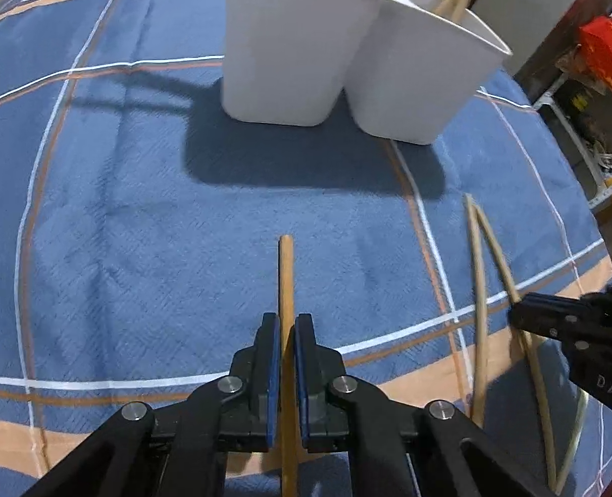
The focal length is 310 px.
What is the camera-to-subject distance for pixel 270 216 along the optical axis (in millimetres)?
146

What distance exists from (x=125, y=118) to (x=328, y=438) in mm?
181

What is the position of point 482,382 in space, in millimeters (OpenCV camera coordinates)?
(100, 75, 142)

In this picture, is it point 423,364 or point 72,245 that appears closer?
point 72,245

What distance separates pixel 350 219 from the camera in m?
0.158

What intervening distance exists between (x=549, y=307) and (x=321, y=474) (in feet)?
0.502

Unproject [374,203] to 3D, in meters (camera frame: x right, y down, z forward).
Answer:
(0.038, -0.025, 0.166)

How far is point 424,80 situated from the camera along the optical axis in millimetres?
138

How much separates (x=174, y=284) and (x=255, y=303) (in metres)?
0.035

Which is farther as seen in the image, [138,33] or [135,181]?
[138,33]

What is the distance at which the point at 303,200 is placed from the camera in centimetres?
15.4

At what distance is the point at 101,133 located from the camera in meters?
0.137

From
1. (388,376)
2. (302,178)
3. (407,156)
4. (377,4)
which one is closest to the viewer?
(377,4)

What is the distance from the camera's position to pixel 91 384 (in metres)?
0.095

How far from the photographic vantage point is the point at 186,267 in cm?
12.6

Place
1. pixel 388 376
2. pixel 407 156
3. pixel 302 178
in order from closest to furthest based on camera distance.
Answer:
pixel 388 376
pixel 302 178
pixel 407 156

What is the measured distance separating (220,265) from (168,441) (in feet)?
0.269

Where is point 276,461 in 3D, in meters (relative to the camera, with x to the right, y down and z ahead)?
(-0.011, 0.088, 0.105)

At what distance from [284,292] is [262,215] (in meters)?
0.039

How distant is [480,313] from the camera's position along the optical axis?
0.156 m

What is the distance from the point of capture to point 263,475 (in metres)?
0.102

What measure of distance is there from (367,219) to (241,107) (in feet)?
0.293

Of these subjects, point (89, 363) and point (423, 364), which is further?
point (423, 364)
